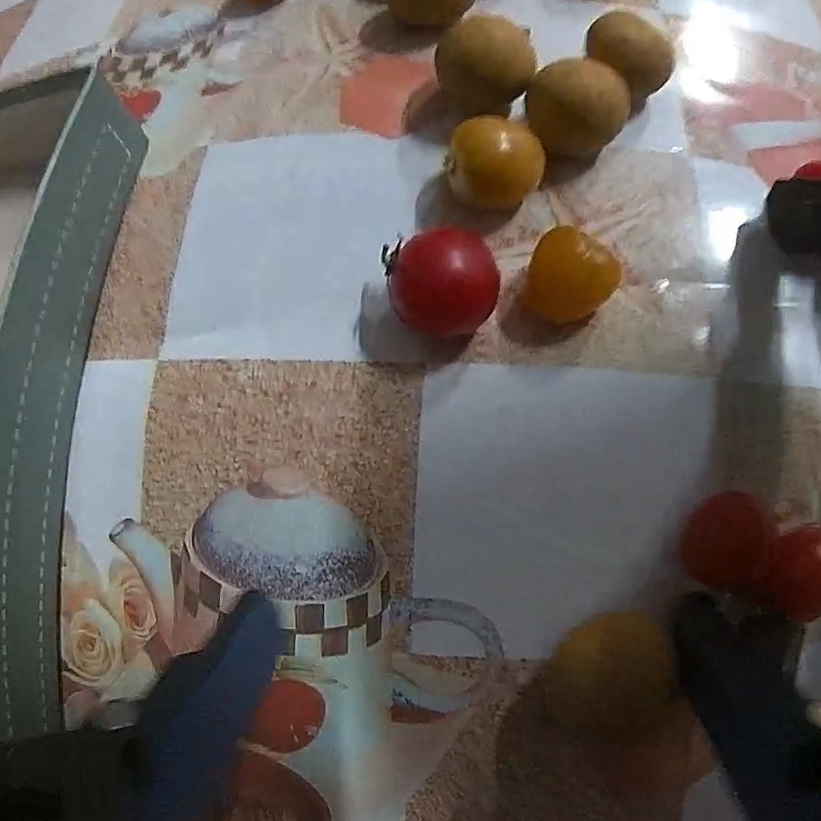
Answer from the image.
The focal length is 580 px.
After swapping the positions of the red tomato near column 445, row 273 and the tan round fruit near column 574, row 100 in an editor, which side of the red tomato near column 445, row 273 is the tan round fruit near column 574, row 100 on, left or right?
Left
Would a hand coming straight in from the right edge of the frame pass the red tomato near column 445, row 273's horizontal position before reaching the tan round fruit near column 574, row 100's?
No
